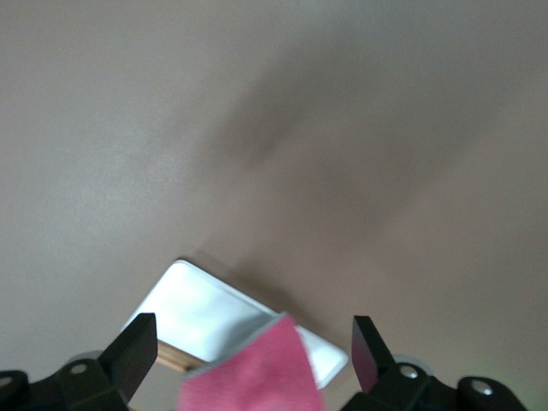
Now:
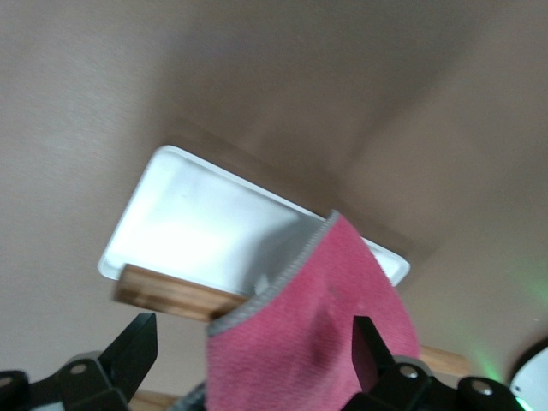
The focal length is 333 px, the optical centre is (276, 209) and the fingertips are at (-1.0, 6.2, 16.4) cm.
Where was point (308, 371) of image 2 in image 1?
out of view
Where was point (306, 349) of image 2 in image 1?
[237, 399]
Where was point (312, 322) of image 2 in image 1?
[244, 383]
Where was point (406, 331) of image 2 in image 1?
[313, 401]
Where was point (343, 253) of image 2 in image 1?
[280, 341]
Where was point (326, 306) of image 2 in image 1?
[257, 375]
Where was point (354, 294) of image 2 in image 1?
[281, 371]
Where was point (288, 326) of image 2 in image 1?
[228, 382]
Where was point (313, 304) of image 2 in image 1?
[248, 372]
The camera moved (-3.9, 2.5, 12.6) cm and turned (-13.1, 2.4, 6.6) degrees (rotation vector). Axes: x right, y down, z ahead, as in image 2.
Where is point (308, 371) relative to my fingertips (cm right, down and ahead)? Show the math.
Same point in image 1: out of view, so can't triangulate
Depth ≈ 14.9 cm
Right of the camera = (x - centre x) × depth / focal length = (308 - 276) × 14.9 / 333 = 1.4 cm
Down from the camera = (y - centre y) × depth / focal length = (371 - 209) × 14.9 / 333 = 7.2 cm
From the fingertips = (right, down, depth) - fingertips = (1.4, 7.2, 14.9) - (-1.0, 6.2, 16.4) = (2.4, 1.0, -1.5) cm
Would closing now pinch that exact spot? maybe
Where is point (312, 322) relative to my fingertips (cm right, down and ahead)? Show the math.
Same point in image 1: (244, 383)
Lens distortion: small
With the camera's turn undone = (244, 383) rotated by (13.1, -2.4, -6.6) degrees = (248, 299)
Disparity in x = 248 - 312 = -64 px
Pixels from centre = 248 - 276 = -28 px
Depth = (focal length × move right - pixels from centre × move ahead) / disparity = (333 × (-3.9) - (-28) × 12.6) / (-64) = (-1298.7 - (-352.8)) / (-64) = -945.9 / (-64) = 14.8 cm
Right of the camera = (x - centre x) × depth / focal length = (312 - 276) × 14.8 / 333 = 1.6 cm
Down from the camera = (y - centre y) × depth / focal length = (322 - 209) × 14.8 / 333 = 5.0 cm
From the fingertips = (right, down, depth) - fingertips = (1.6, 5.0, 14.8) - (-1.0, 6.2, 16.4) = (2.6, -1.2, -1.6) cm
Would closing now pinch that exact spot? maybe
